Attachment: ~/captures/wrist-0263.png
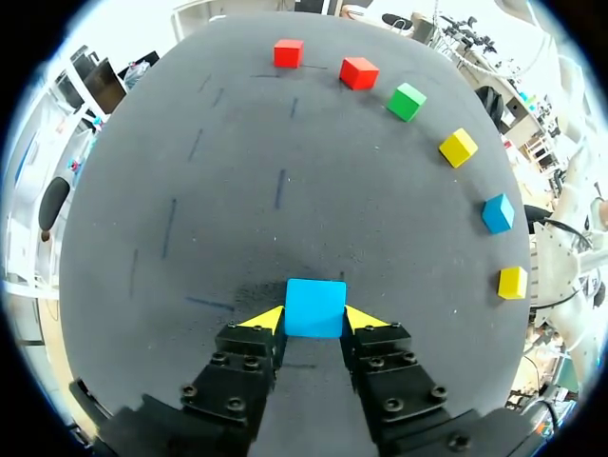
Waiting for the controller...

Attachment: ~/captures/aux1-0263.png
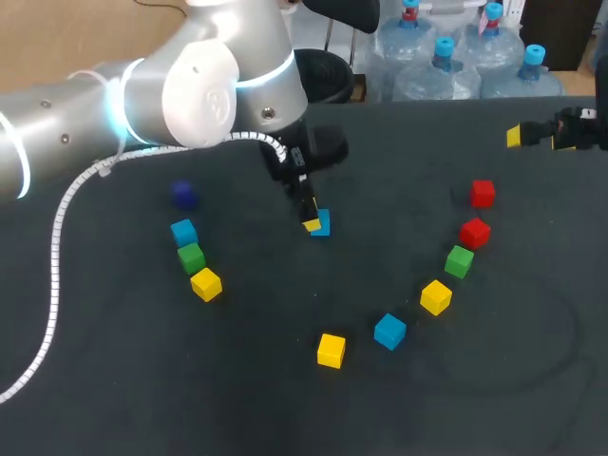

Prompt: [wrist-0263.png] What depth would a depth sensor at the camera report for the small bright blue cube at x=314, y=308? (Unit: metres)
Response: 0.095 m

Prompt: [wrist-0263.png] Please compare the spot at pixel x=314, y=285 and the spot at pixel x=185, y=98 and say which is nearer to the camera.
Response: the spot at pixel x=314, y=285

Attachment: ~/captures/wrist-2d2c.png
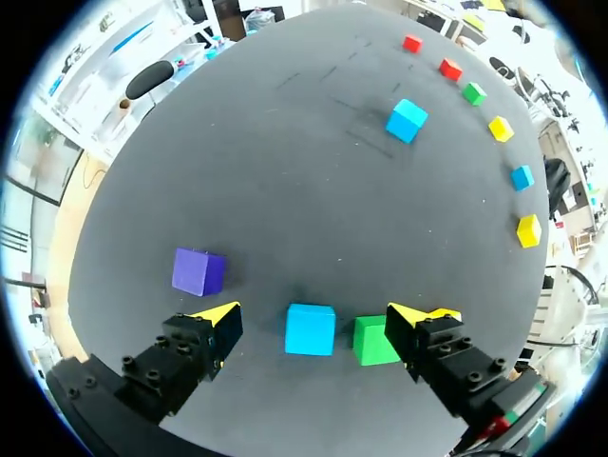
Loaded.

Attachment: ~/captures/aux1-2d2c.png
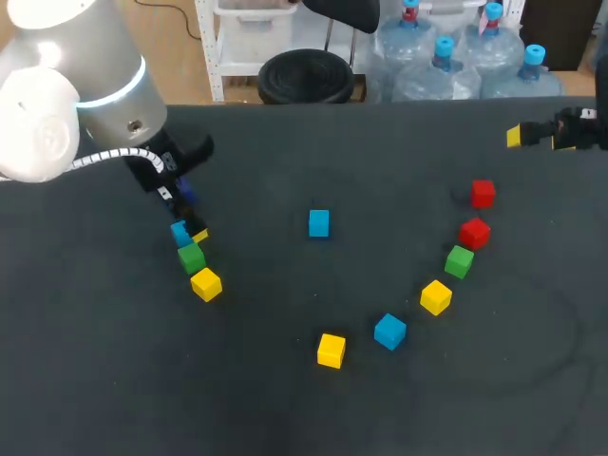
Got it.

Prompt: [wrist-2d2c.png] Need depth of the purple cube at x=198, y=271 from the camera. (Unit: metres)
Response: 0.121 m

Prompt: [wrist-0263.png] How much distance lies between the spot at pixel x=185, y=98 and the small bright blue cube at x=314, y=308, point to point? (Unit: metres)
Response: 0.251 m

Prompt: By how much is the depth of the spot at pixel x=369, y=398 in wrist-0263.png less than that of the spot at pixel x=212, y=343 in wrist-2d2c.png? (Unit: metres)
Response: 0.021 m

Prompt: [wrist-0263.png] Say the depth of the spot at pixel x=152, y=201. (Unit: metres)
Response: 0.127 m

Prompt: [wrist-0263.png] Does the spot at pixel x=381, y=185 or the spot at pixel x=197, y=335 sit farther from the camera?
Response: the spot at pixel x=381, y=185

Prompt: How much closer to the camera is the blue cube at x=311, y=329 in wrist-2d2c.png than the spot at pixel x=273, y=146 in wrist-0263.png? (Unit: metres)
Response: 0.037 m

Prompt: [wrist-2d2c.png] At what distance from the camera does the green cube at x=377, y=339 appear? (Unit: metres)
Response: 0.116 m

